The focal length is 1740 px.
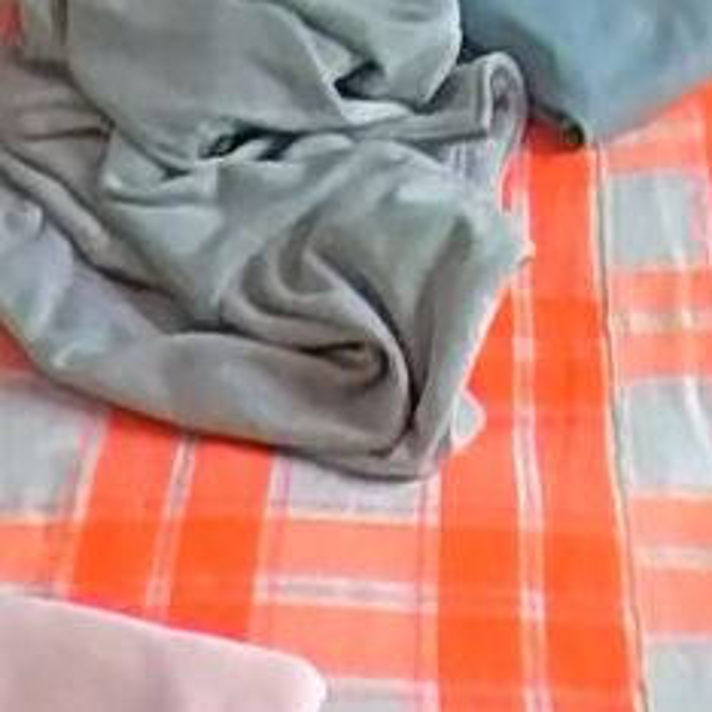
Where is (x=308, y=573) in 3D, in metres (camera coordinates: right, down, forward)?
(-0.022, 0.102, 0.814)

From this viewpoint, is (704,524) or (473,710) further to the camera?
(704,524)

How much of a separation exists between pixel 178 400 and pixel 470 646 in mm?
205

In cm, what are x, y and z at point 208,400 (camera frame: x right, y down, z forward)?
(-7.6, 2.3, 88.9)

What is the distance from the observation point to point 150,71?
3.340 ft

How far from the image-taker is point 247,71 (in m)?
1.024

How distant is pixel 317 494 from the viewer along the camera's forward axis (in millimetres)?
860

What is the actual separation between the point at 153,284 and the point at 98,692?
32.9 centimetres

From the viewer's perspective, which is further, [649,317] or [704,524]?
[649,317]

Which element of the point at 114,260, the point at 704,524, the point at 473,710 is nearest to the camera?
the point at 473,710

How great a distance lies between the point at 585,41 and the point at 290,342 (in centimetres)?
35.8

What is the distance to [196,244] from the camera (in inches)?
38.75

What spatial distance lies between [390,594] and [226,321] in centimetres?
18.9

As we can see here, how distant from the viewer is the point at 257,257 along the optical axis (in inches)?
36.32

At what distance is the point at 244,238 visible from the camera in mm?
940

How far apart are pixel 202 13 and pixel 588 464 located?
362mm

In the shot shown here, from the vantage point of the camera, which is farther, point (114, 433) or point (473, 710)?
point (114, 433)

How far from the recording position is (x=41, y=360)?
921 mm

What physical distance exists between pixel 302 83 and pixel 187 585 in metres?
0.359

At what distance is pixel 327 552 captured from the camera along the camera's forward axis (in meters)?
0.826

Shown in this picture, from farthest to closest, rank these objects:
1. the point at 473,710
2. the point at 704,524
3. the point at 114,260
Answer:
the point at 114,260, the point at 704,524, the point at 473,710

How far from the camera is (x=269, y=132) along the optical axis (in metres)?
1.032

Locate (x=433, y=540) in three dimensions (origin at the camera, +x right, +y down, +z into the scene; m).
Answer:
(0.037, 0.088, 0.832)
